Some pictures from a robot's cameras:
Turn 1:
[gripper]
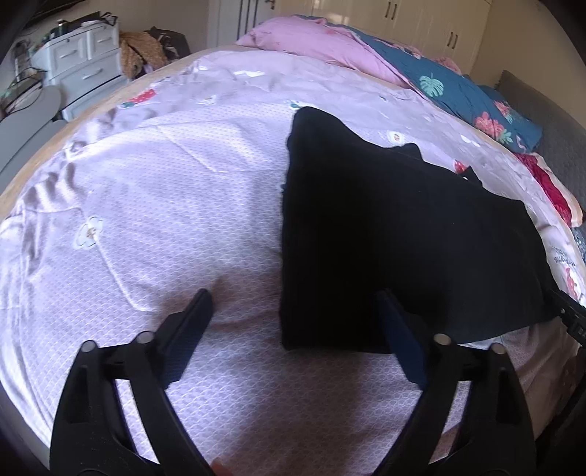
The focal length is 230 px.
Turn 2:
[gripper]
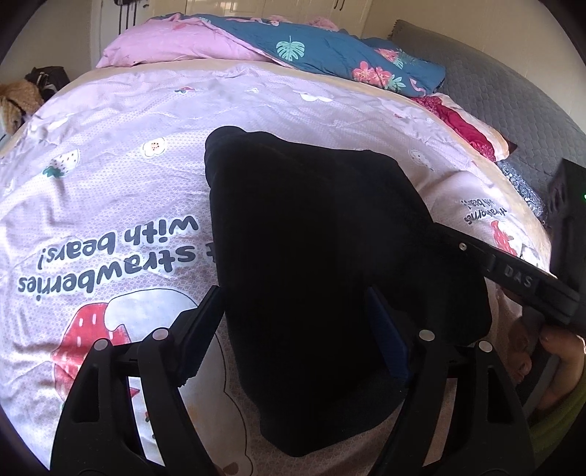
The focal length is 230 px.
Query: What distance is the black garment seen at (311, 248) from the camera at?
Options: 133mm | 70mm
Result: 133mm
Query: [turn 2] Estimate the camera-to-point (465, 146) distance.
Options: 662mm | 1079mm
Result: 662mm
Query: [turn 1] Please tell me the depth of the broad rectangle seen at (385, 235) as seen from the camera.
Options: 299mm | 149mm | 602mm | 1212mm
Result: 149mm
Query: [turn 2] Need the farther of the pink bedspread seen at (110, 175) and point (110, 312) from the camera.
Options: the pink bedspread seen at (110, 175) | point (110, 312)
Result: the pink bedspread seen at (110, 175)
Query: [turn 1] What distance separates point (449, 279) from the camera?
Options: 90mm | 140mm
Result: 140mm
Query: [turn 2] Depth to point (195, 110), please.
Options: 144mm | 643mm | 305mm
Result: 305mm
